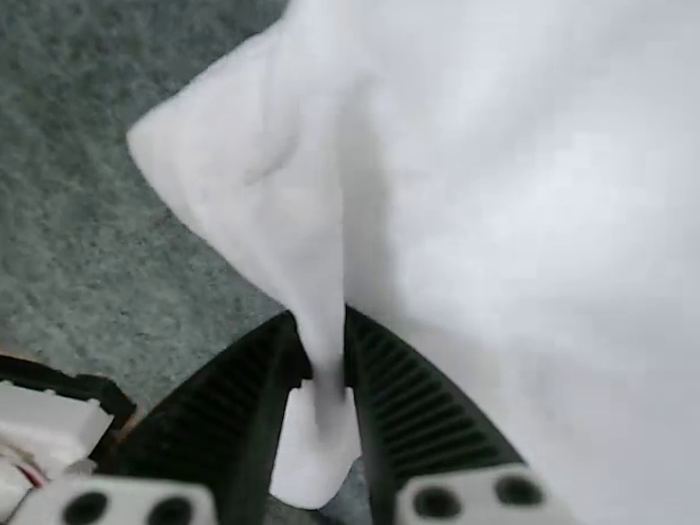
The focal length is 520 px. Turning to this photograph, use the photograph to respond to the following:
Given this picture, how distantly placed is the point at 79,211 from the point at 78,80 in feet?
0.108

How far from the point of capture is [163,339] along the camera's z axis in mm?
147

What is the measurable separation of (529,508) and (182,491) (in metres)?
0.049

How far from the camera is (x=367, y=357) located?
111 mm

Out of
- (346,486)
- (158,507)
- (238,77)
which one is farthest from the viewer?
(346,486)

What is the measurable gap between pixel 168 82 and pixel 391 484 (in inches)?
3.28

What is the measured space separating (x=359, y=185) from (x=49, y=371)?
122 millimetres

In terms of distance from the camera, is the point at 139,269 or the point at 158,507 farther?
the point at 139,269

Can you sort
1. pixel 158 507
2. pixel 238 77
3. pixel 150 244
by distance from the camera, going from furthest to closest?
pixel 150 244
pixel 238 77
pixel 158 507

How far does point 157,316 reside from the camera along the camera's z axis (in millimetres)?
141

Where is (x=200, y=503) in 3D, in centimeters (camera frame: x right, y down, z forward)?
(-2.1, 3.4, 7.3)

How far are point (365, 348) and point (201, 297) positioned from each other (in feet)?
0.157

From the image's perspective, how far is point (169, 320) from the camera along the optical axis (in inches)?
5.56

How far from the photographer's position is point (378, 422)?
95 millimetres

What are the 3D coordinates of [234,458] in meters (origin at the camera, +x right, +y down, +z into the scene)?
(-0.019, 0.032, 0.085)

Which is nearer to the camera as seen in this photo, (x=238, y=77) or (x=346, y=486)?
(x=238, y=77)

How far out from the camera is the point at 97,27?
97 mm

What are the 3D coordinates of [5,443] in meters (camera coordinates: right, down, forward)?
(-0.106, 0.056, 0.160)

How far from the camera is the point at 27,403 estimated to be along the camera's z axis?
16.1cm

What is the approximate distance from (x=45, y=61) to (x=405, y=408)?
9.8 cm

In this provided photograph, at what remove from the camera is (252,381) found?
0.335 ft

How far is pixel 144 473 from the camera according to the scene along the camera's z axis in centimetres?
8.0

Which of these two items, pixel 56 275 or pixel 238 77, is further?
pixel 56 275
